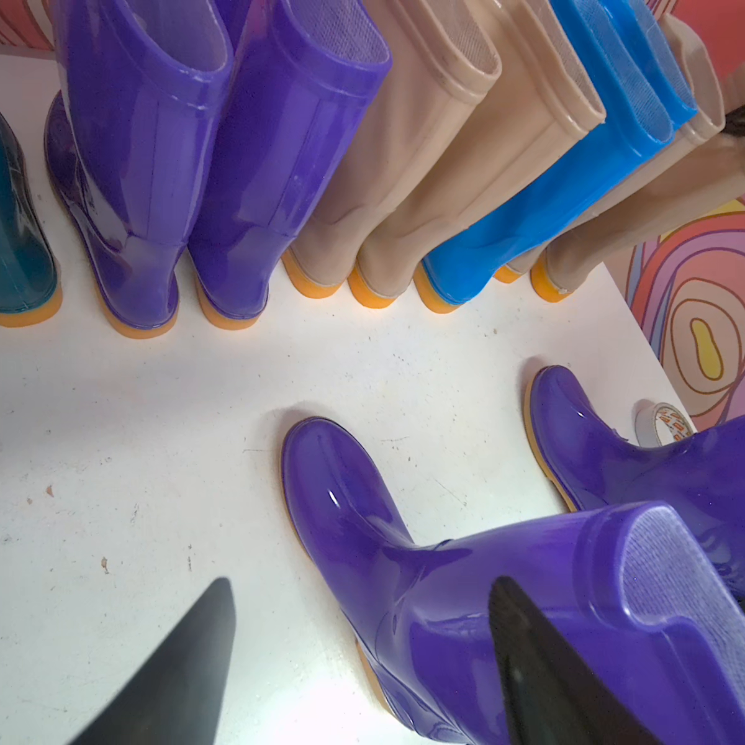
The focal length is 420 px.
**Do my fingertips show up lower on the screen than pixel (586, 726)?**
no

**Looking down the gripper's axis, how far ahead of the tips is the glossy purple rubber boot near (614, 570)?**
30 millimetres

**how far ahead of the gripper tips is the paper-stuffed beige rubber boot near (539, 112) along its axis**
256 millimetres

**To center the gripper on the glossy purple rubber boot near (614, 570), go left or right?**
right

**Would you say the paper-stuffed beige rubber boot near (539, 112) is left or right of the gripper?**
right

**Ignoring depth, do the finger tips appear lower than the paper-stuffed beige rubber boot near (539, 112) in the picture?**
yes

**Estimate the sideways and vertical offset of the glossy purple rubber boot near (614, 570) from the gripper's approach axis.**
82 millimetres right, 28 millimetres down

